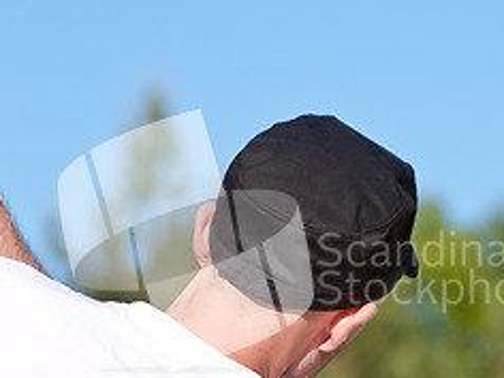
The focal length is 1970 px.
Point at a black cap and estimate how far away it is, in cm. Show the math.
Pixel: (315, 218)
Opposite edges: (212, 225), (415, 210)
Size in the image = √((415 − 212)² + (225 − 210)²) = 204 px
Actual size ≈ 19.0 cm
Distance from the camera = focal length × actual size / size in the image = 1970 × 19.0 / 204 = 183.5 cm
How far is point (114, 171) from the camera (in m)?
2.123
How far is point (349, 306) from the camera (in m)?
1.892
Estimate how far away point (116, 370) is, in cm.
174.2
